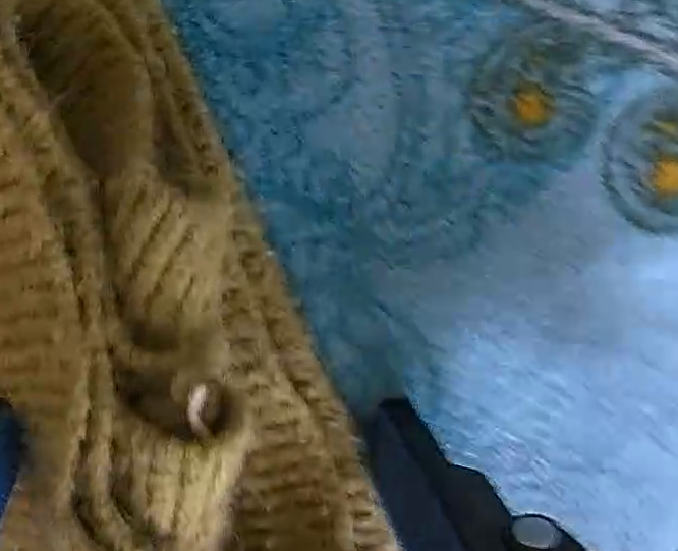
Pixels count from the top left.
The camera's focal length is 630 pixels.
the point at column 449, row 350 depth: 107 millimeters.
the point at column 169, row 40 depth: 108 millimeters.
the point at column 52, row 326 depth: 94 millimeters.
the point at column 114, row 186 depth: 96 millimeters.
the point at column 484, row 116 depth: 92 millimeters.
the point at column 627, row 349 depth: 92 millimeters.
